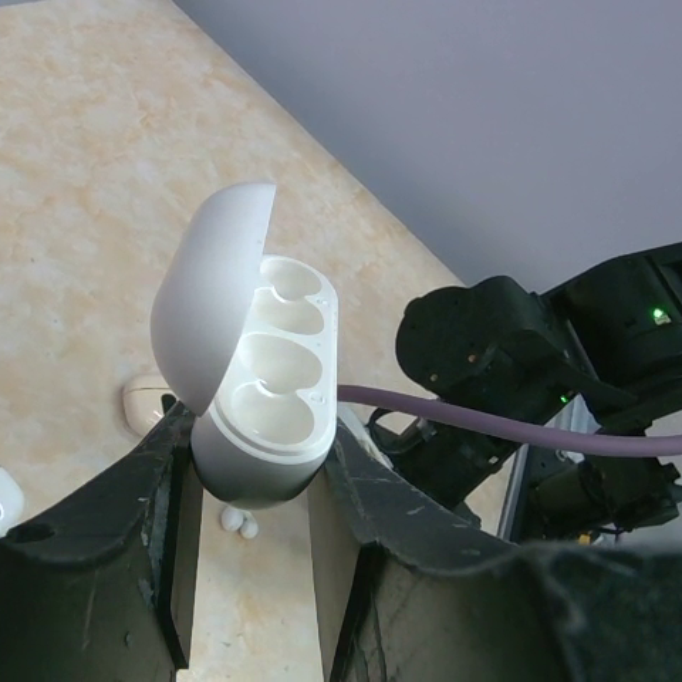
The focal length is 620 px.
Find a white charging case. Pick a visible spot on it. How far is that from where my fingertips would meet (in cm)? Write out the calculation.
Where the fingertips would meet: pixel (253, 421), depth ~ 14.9 cm
White charging case: pixel (219, 283), depth ~ 10.3 cm
Forward = object depth - fingertip depth = 10.3 - 14.9 = -4.6 cm
Right of the fingertips ~ -0.6 cm
Down from the fingertips ~ -2.9 cm
Distance = sqrt(forward**2 + right**2 + down**2) = sqrt((-4.6)**2 + (-0.6)**2 + (-2.9)**2) = 5.5 cm
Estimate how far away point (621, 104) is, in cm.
68.7
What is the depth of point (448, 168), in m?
0.81
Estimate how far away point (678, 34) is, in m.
0.63
